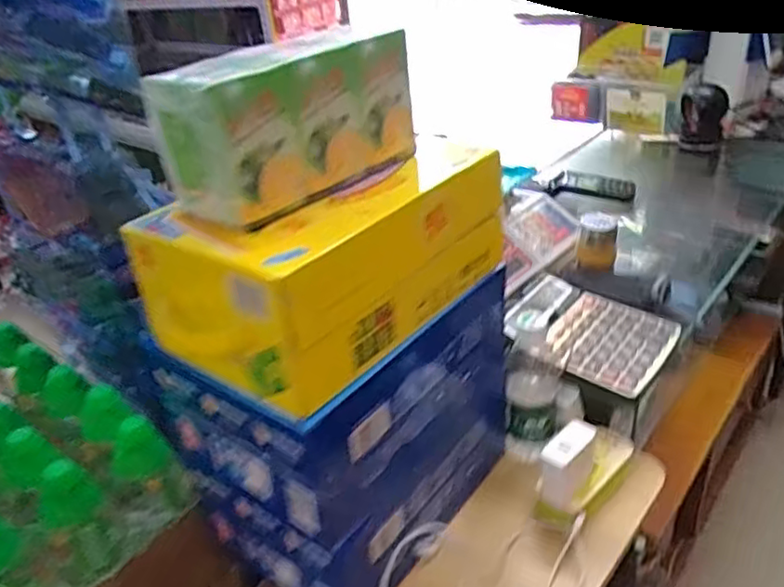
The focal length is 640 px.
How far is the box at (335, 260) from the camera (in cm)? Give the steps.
Edge pixels: (148, 327), (503, 234)
Physical size ≈ 31.5 cm
Apparent size = √((503 - 148)² + (327 - 234)²) = 367 px
Distance = focal length × physical size / apparent size = 640 × 31.5 / 367 = 54.9 cm
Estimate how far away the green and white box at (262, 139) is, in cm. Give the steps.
Edge pixels: (159, 156), (409, 82)
Physical size ≈ 20.3 cm
Apparent size = √((409 - 159)² + (156 - 82)²) = 261 px
Distance = focal length × physical size / apparent size = 640 × 20.3 / 261 = 49.8 cm
